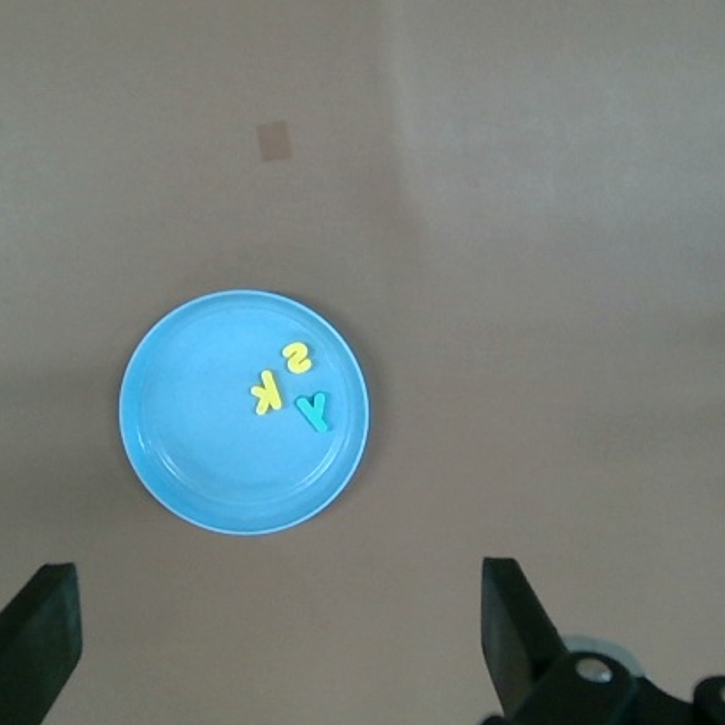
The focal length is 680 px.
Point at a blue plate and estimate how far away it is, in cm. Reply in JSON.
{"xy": [244, 453], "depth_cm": 56.2}
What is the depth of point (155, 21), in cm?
52.9
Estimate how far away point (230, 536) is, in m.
0.57
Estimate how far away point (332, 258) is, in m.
0.55
